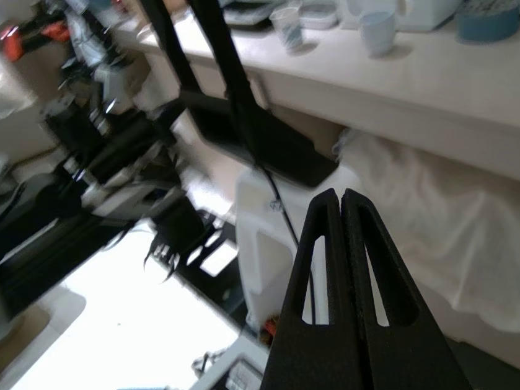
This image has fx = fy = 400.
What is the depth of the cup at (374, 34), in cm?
83.5
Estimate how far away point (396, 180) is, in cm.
108.4
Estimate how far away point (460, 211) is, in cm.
93.6
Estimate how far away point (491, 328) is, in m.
0.971
